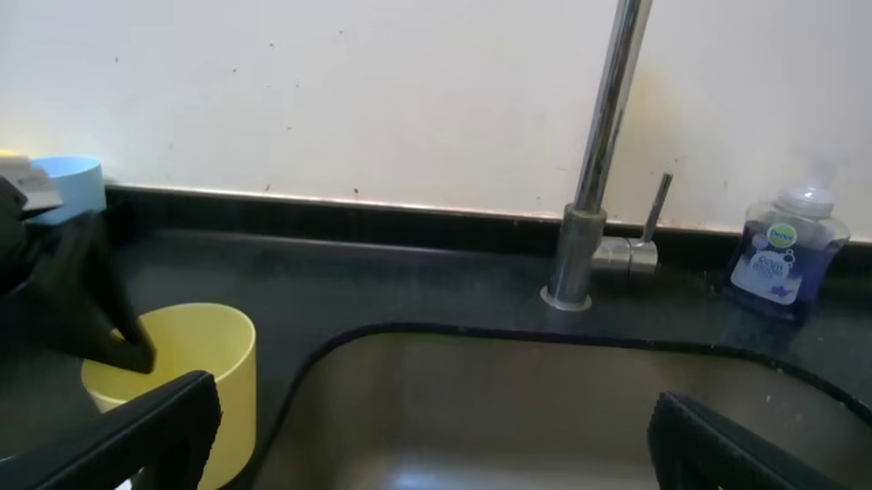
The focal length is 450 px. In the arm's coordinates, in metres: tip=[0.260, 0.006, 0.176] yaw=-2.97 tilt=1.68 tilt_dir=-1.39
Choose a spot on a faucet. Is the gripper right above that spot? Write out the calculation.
Faucet: at (600, 164)
Where the gripper would land: below the picture
Offset right in the picture ~ 0.120 m
Offset up in the picture ~ 0.309 m
Picture right, in the arm's axes = (cos(yaw), sin(yaw)) = (cos(-2.97), sin(-2.97)) = (-0.985, -0.171)
Picture up, in the arm's axes = (-sin(yaw), cos(yaw)) = (0.171, -0.985)
Move = offset right * picture right + offset up * picture up = 0.120 * (-0.985, -0.171) + 0.309 * (0.171, -0.985) = (-0.065, -0.325) m
New position = tip + move = (0.260, 0.006) + (-0.065, -0.325) = (0.195, -0.319) m
Distance to move = sqrt((-0.065)**2 + (-0.325)**2) = 0.331 m
Lined up (within 0.02 m)? 0.331 >= 0.02, so no
